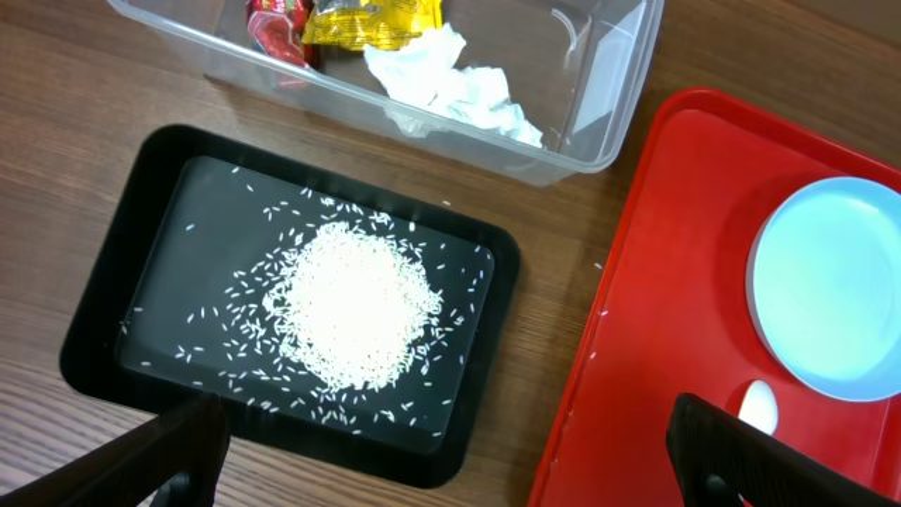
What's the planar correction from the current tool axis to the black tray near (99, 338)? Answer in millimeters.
Left: 237 mm, then down: 113 mm
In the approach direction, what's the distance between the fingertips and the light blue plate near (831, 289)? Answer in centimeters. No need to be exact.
27 cm
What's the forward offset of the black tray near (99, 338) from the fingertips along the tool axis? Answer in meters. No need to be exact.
0.18 m
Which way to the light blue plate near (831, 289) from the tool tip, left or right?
Right
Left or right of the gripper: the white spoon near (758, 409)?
Right
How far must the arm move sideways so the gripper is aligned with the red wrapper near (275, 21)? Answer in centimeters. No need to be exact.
Left: 12 cm
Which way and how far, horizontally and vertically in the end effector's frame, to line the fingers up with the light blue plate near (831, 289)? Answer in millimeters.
Right: 329 mm, then down: 127 mm
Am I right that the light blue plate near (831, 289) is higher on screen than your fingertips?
Yes
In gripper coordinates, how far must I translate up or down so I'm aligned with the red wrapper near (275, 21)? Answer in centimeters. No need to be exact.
Up: 8 cm
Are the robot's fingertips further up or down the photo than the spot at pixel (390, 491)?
Up
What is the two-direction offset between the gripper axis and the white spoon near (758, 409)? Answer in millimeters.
Right: 250 mm, then down: 203 mm
